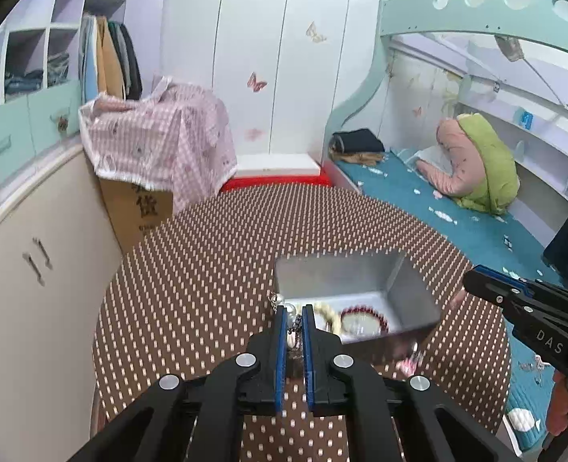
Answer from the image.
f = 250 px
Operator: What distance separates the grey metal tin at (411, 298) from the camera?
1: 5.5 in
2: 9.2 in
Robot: 2
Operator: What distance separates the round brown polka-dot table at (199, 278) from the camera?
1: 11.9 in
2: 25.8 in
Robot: 1
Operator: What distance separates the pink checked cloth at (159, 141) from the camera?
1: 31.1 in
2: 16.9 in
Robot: 1
